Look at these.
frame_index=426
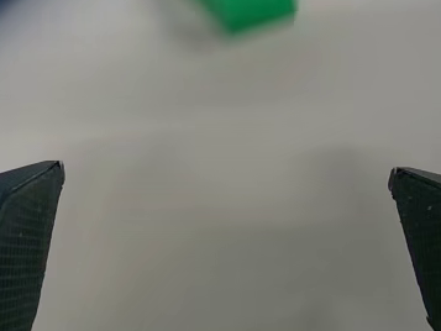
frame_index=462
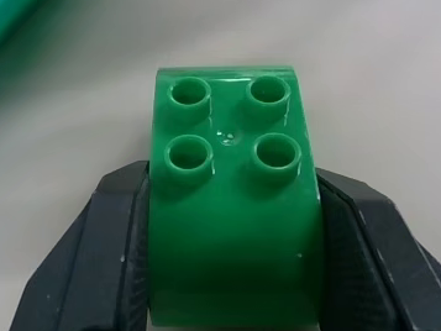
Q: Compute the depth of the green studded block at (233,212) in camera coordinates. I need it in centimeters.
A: About 9 centimeters.
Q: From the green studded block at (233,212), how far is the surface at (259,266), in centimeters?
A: About 1 centimeter.
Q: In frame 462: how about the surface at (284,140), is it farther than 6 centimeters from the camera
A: Yes.
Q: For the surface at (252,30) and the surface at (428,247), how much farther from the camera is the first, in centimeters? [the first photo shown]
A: About 11 centimeters.
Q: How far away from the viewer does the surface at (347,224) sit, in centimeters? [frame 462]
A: About 8 centimeters.
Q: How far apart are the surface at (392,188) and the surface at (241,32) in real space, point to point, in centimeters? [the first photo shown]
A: About 11 centimeters.
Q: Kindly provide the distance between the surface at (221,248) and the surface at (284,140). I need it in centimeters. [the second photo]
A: About 2 centimeters.
